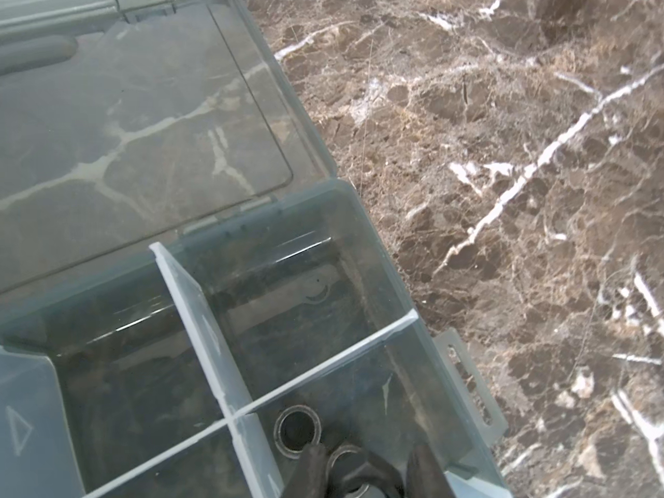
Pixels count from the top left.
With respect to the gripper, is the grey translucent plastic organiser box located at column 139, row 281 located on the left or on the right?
left
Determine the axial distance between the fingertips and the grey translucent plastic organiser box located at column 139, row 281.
0.063 metres
